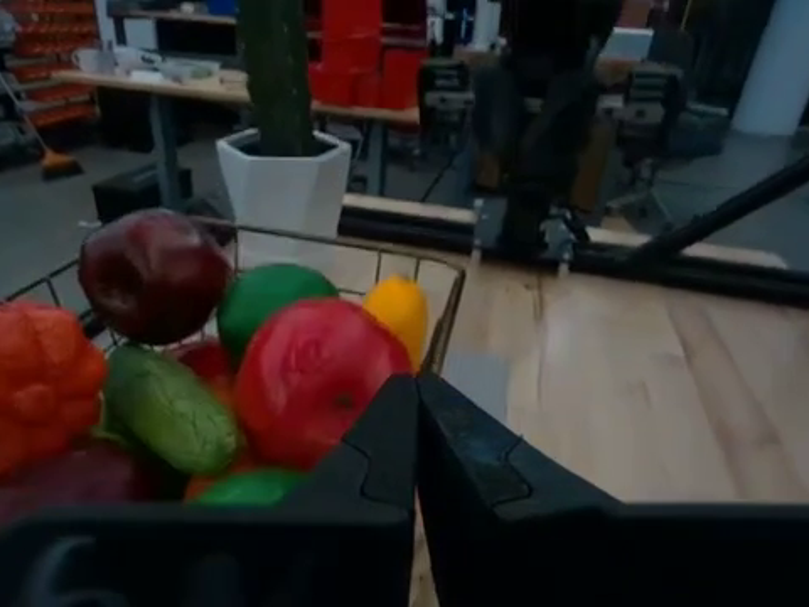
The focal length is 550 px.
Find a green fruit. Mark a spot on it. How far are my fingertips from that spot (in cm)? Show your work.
Where the fingertips would meet: at (420, 404), depth: about 11.0 cm
Green fruit: at (160, 403), depth: about 23.1 cm
Ahead = object depth - fingertip depth = 23.1 - 11.0 = 12.1 cm
Right of the fingertips: about -9.9 cm
Down from the fingertips: about 2.1 cm
Straight-line distance = sqrt(ahead^2 + right^2 + down^2) = sqrt(12.1^2 + (-9.9)^2 + 2.1^2) = 15.8 cm
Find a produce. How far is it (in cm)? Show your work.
Location: (154, 270)
Edge pixels: (92, 308), (216, 246)
Apparent size = sqrt((216 - 92)^2 + (308 - 246)^2) = 139 px
Physical size: about 7.3 cm
Depth = focal length * physical size / apparent size = 550 * 7.3 / 139 = 28.9 cm
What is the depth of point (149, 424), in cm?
22.8
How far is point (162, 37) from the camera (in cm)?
438.7
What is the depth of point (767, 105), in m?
4.500
